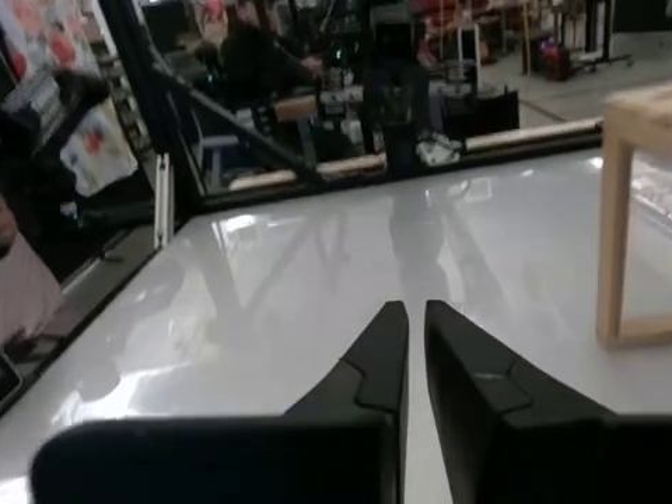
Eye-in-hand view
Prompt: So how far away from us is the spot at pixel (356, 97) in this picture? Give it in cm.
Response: 51.2 cm.

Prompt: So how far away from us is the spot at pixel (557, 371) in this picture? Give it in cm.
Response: 29.3 cm.

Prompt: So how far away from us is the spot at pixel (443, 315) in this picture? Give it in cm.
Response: 9.6 cm.

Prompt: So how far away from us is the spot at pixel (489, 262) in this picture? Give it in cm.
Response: 43.8 cm.

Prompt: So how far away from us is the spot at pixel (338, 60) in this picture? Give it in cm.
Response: 50.5 cm.

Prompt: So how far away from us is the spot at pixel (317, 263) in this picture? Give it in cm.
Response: 51.6 cm.

